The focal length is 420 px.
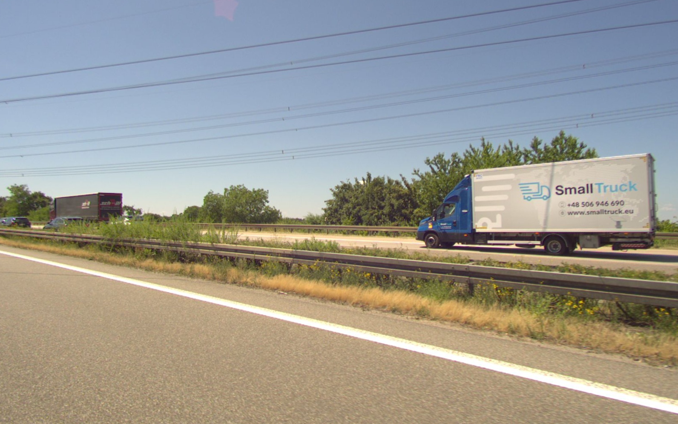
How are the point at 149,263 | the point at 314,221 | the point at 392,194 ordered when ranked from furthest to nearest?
the point at 314,221
the point at 392,194
the point at 149,263

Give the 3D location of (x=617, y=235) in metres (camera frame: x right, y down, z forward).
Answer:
(9.65, 0.80, 15.34)

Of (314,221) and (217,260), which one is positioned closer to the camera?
(217,260)

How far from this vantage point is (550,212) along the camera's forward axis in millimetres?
16495

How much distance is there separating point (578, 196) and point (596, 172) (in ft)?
3.30

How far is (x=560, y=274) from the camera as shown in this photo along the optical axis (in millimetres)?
6073

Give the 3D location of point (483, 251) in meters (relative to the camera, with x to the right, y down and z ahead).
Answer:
(6.19, 1.64, 18.76)

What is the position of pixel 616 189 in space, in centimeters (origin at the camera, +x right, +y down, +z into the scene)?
(956, -76, 1524)

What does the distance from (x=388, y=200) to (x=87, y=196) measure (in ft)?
113

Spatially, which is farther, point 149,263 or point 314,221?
point 314,221

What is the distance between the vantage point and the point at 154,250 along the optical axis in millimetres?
13359

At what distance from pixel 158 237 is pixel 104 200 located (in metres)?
35.3

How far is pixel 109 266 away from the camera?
12.3 m

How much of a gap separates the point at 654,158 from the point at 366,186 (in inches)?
975

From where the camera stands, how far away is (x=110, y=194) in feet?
142

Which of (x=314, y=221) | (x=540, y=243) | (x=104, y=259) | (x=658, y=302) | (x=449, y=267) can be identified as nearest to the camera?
(x=658, y=302)

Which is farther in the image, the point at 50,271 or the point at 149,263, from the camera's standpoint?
the point at 149,263

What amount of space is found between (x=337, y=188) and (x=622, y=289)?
33.1 m

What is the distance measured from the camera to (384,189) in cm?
3440

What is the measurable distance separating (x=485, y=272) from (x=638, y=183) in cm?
1138

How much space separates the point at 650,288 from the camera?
550 centimetres

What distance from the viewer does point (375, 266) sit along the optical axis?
8.01m

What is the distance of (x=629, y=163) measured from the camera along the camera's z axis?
14993 millimetres
